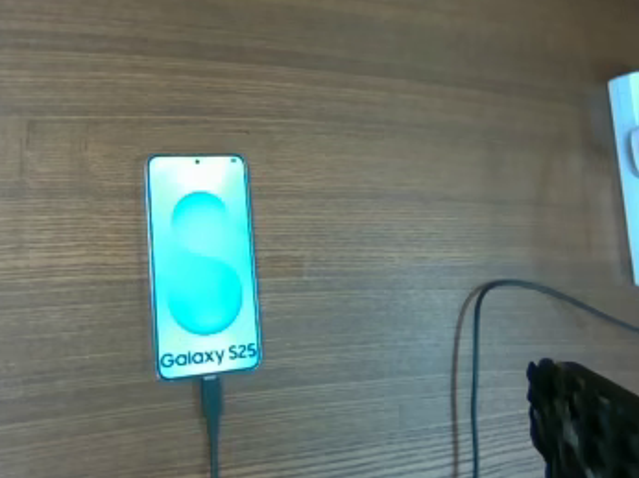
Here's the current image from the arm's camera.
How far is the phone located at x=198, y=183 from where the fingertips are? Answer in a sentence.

The gap from the gripper tips to the phone located at x=198, y=183 is around 31.5 cm.

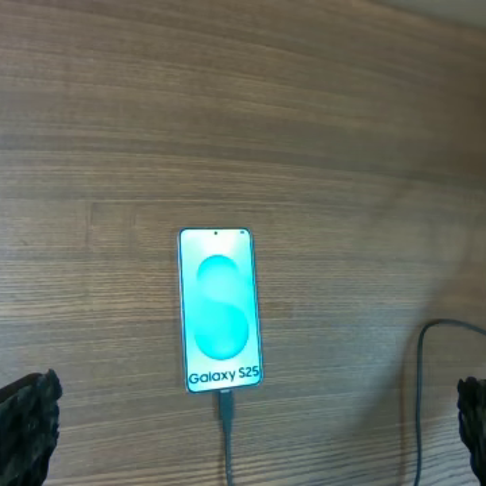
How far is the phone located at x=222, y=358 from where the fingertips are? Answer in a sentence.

The gap from the gripper tips to the phone located at x=222, y=358 is around 30.3 cm.

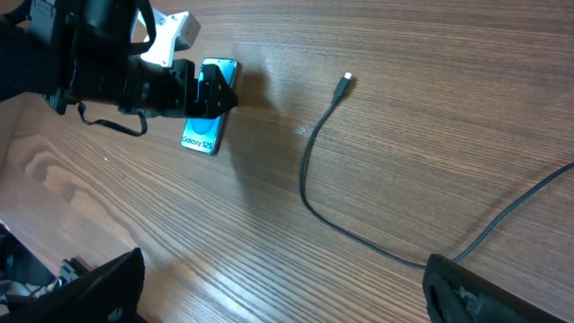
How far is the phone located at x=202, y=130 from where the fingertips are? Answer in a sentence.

The gap from the gripper tips to the phone located at x=202, y=130 is around 36.9 cm.

